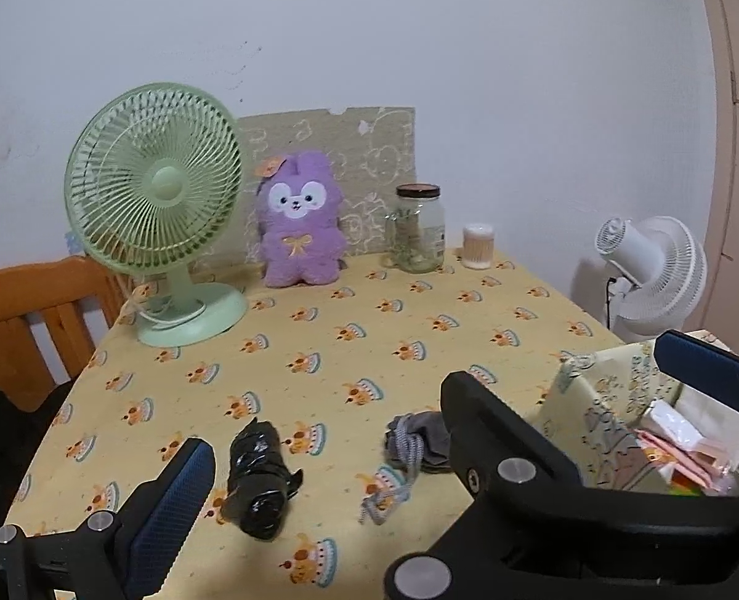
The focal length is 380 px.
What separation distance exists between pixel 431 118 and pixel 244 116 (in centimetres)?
33.3

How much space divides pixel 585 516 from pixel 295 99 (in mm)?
673

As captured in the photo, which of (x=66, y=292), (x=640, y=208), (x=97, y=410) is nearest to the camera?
(x=97, y=410)

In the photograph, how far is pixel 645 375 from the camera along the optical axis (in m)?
0.24

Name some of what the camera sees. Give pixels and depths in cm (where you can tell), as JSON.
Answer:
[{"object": "glass jar", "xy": [416, 231]}, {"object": "purple plush toy", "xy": [299, 228], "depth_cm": 56.7}, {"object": "worktop", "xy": [351, 351], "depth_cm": 42.2}, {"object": "small lidded container", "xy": [478, 247], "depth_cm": 63.1}, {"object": "green desk fan", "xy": [154, 210], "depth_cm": 34.1}]

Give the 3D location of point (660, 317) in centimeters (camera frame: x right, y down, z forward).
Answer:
(61.2, 1.9, 62.5)

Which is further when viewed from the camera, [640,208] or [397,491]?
[640,208]

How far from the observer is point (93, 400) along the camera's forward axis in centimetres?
34.0

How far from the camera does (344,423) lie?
319 millimetres

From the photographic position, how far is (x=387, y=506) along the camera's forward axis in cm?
23.8

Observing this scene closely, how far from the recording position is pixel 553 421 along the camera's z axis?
228 millimetres

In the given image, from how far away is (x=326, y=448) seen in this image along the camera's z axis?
0.29 meters

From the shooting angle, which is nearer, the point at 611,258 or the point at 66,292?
the point at 66,292

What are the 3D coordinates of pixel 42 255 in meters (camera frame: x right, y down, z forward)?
(-0.643, -0.111, 0.540)

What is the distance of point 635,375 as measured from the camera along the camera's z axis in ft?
0.77

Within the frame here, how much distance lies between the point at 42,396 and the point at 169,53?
795 millimetres

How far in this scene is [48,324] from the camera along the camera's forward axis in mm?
577

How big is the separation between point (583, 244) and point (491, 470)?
937 millimetres
